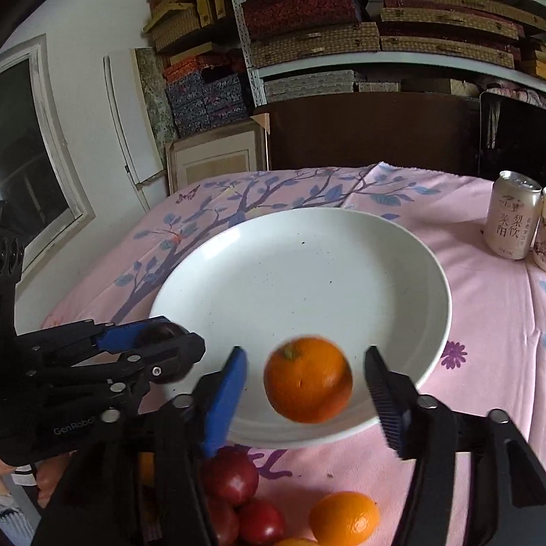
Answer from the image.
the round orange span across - 0.040 m
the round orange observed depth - 0.101 m
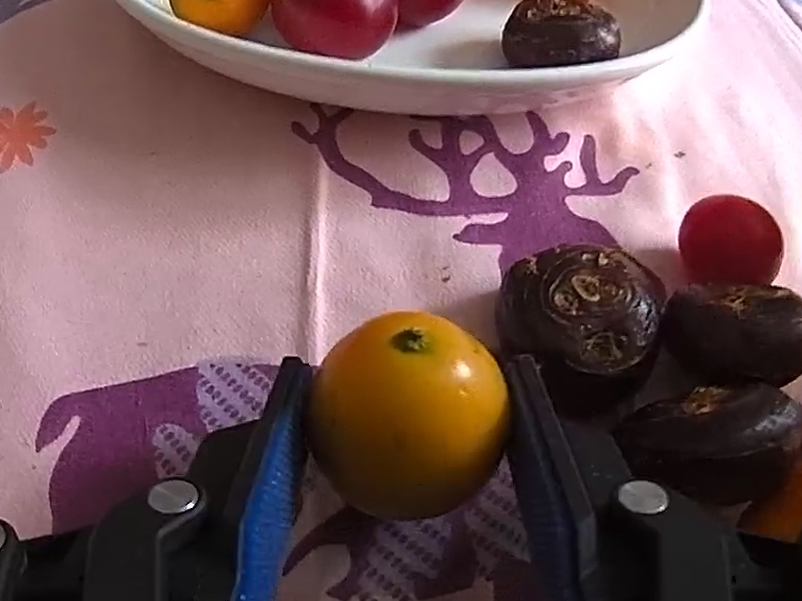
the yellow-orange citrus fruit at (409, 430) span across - 0.034 m
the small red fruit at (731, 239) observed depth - 0.159 m
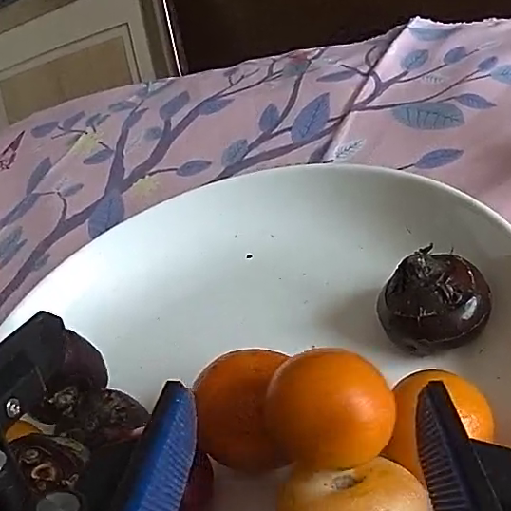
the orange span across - 0.036 m
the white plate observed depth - 0.303 m
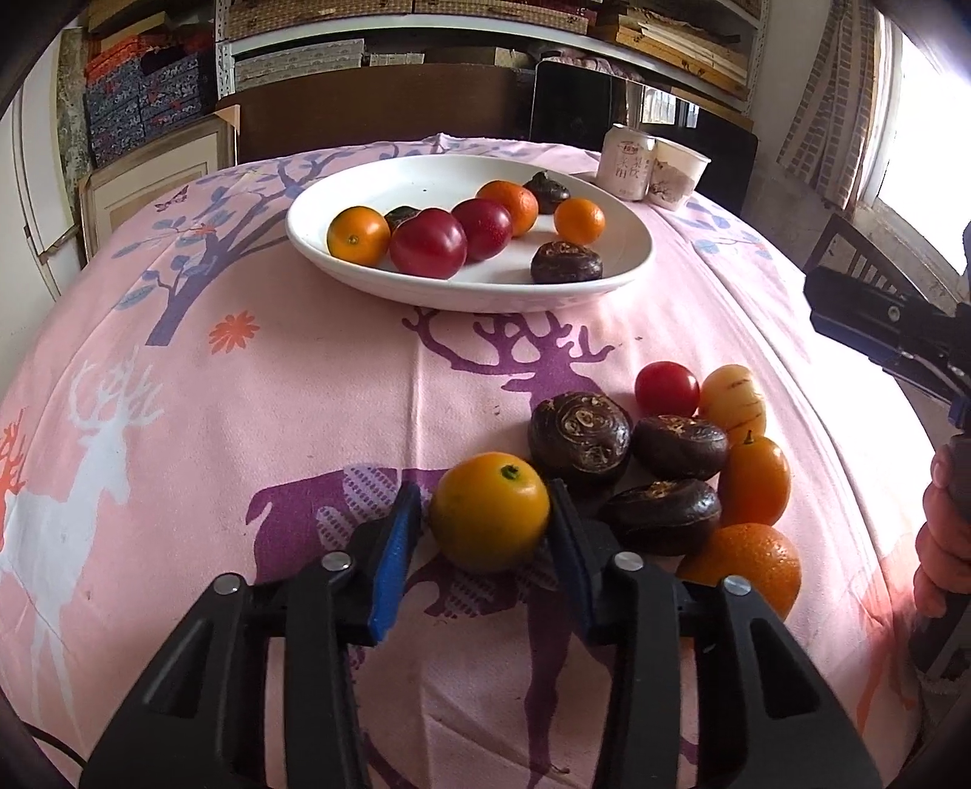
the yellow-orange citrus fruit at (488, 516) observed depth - 0.099 m
